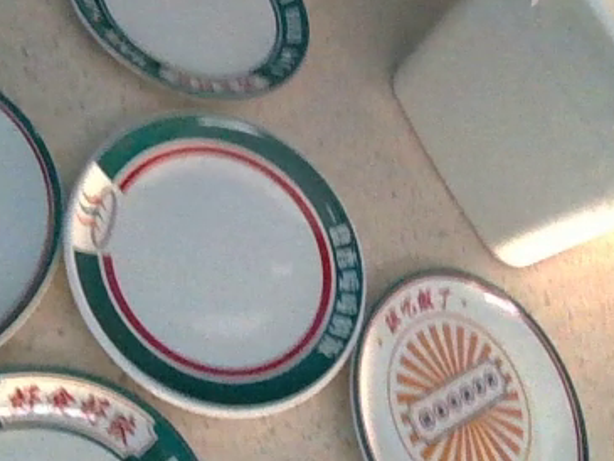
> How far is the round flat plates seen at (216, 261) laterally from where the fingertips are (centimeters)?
4.4cm left
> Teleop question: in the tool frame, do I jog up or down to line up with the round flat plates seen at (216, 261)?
down
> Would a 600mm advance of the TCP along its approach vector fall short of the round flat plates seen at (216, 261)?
no
